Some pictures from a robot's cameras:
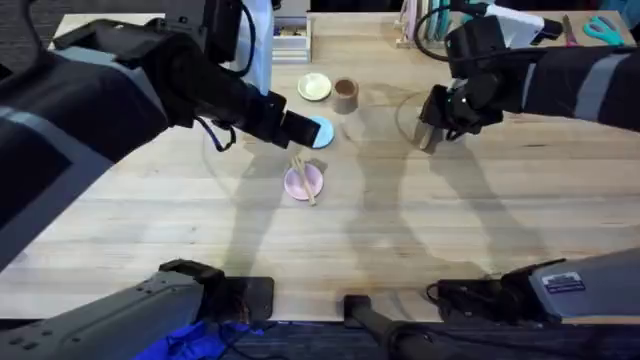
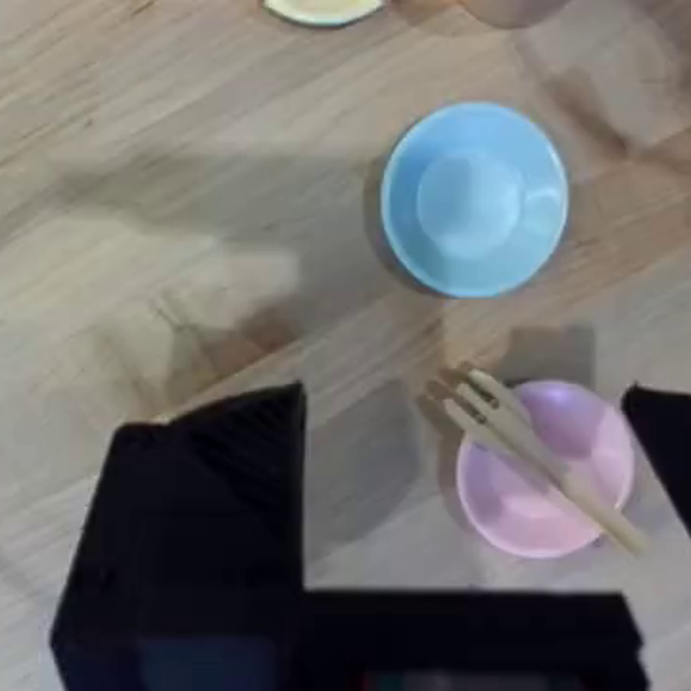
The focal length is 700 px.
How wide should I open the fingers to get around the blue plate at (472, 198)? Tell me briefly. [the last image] Something like 8.0 cm.
